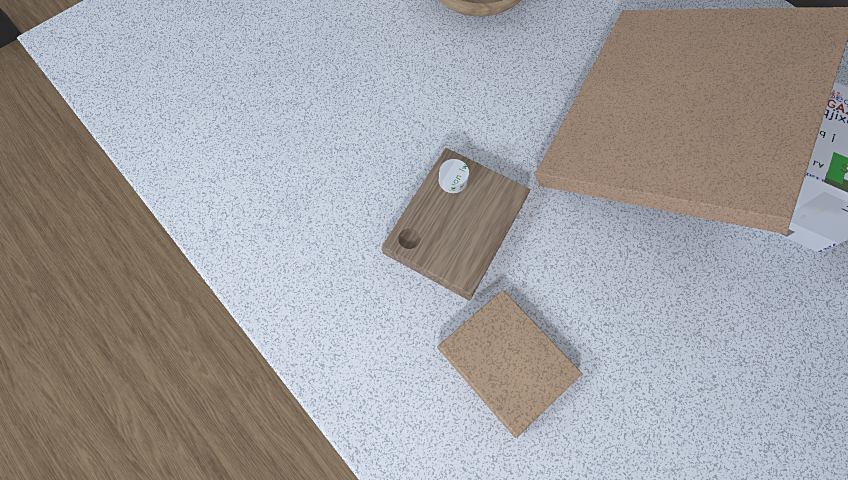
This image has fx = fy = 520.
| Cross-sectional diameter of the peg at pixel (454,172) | 2 centimeters |
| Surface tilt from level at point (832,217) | 90° |
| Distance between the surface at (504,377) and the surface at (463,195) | 12 centimeters |
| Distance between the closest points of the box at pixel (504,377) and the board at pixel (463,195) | 1 centimeter |
